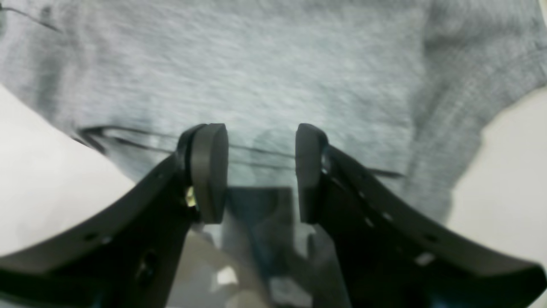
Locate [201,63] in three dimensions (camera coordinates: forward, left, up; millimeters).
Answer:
(145, 45, 56)

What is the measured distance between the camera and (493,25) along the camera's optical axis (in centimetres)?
14.1

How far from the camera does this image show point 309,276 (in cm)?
12.6

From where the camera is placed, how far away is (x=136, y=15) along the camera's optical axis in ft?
0.491

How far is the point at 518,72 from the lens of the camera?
0.450 ft

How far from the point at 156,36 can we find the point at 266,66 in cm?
7.3

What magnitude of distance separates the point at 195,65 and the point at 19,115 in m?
0.116

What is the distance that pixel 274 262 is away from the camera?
127 millimetres

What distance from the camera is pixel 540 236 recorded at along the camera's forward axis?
126mm

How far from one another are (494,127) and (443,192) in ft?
0.161

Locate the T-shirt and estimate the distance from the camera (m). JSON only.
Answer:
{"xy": [274, 63], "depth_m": 0.144}

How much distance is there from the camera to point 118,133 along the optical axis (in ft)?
0.411

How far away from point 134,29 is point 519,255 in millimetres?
263

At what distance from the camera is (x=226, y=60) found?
0.145m

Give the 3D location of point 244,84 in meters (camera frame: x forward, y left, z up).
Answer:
(0.142, 0.018, 0.043)
